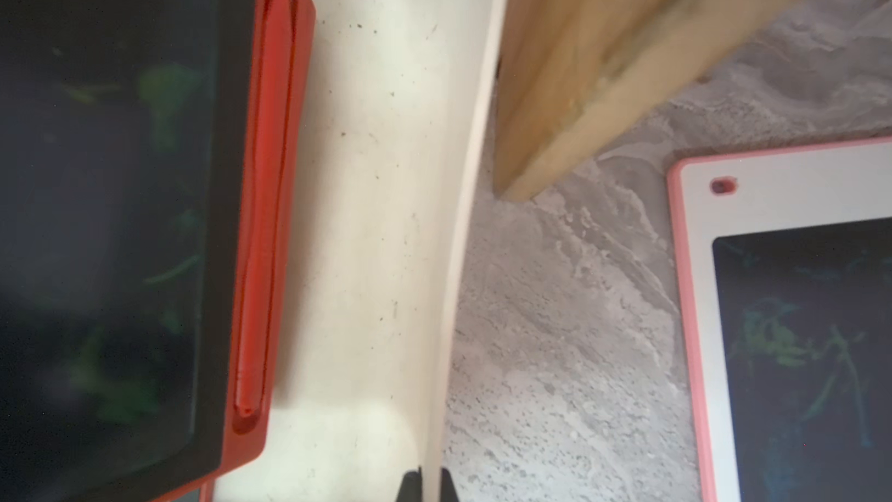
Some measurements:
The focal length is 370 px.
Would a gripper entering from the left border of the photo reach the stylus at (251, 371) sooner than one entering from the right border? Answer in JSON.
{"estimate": "yes"}
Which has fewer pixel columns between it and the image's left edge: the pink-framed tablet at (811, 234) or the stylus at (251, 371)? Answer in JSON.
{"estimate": "the stylus"}
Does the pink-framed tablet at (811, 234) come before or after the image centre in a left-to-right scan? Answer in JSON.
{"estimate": "after"}
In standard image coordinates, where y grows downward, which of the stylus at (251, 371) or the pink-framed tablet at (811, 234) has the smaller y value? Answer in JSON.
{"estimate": "the pink-framed tablet"}
